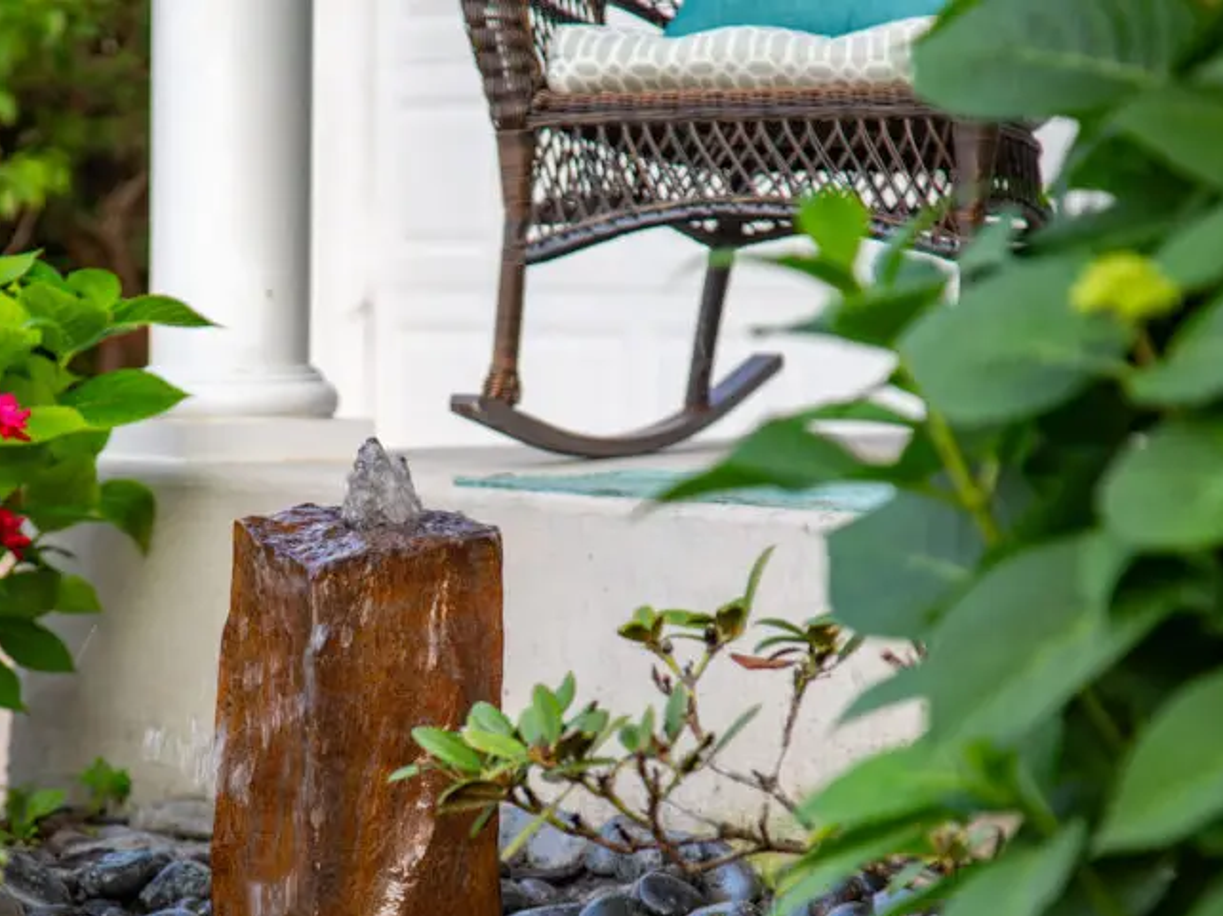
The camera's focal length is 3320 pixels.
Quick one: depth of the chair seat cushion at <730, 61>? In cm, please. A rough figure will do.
Approx. 481 centimetres.
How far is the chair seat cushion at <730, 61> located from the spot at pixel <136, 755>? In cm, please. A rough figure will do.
Approx. 143 centimetres.
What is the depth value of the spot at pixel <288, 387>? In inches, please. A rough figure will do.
Approx. 225 inches.
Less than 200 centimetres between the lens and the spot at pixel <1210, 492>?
No.
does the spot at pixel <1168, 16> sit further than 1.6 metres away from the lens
Yes.
